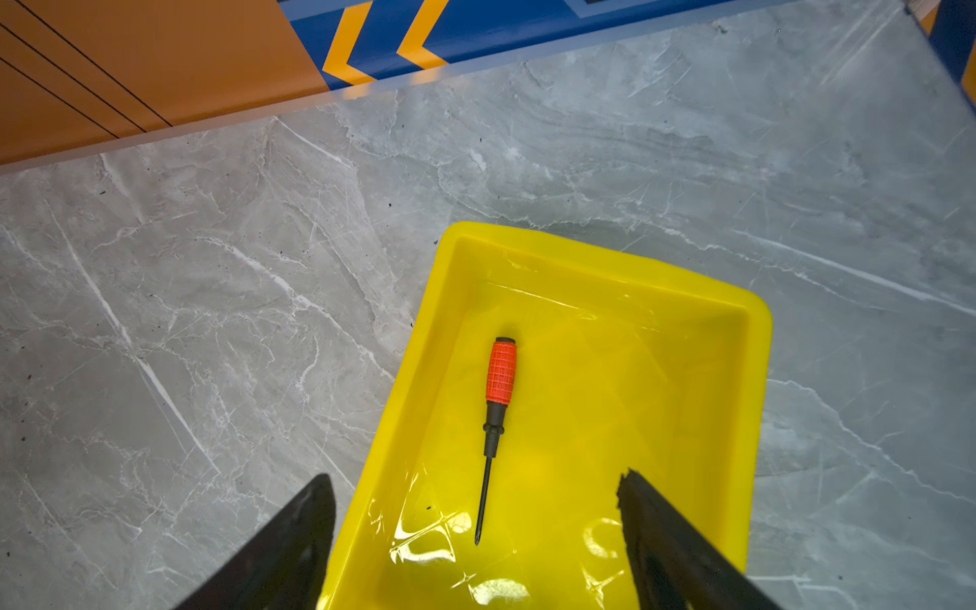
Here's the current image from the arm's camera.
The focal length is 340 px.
Prompt: how much further does the gripper need to advance to be level with the screwdriver
Roughly is fine.
Response: about 14 cm

Prompt: Need the left-right offset of the yellow bin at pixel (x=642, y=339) wrt the fingertips. Roughly is fine.
Response: right: 12 cm

Prompt: Is the gripper lined up with the screwdriver to within 3 cm?
Response: no

